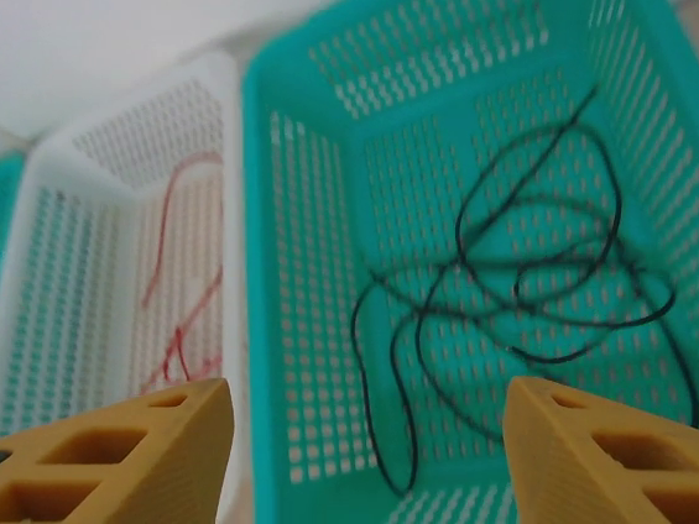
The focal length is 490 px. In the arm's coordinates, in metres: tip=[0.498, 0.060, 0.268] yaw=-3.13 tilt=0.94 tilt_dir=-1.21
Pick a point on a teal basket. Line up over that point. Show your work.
Teal basket: pixel (381, 106)
Where the gripper would land: (546, 418)
Gap right in the image: about -0.097 m
Gap up in the image: about 0.246 m
Image right, in the arm's axes = (cos(yaw), sin(yaw)) = (cos(-3.13), sin(-3.13)) = (-1.000, -0.012)
Image up, in the arm's axes = (-sin(yaw), cos(yaw)) = (0.012, -1.000)
Move = gap right * image right + gap up * image up = -0.097 * (-1.000, -0.012) + 0.246 * (0.012, -1.000) = (0.100, -0.245) m
Goal = tip + move = (0.498, 0.060) + (0.100, -0.245) = (0.598, -0.185) m
Length of the move = sqrt(0.100^2 + (-0.245)^2) = 0.265 m
Lined up to begin with (within 0.02 m)? 0.265 >= 0.02, so no
